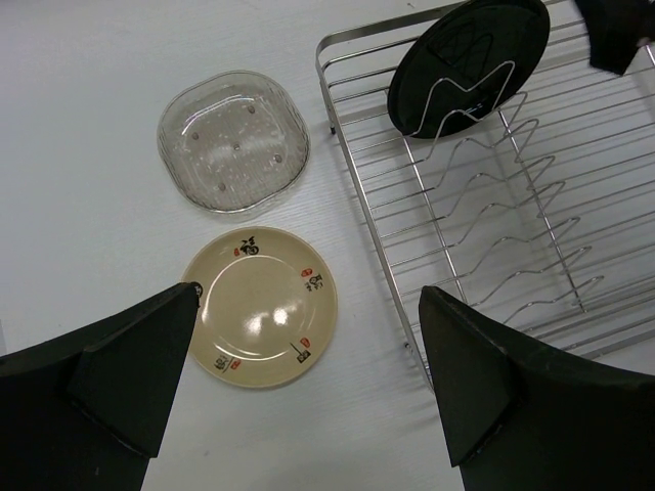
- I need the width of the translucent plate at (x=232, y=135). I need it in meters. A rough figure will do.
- 0.15 meters.
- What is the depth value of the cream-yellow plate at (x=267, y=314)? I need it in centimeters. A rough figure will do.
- 39 centimeters.
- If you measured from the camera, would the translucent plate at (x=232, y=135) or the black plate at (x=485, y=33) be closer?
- The black plate.
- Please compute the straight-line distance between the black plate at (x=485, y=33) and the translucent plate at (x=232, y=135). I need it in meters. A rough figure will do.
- 0.25 meters.
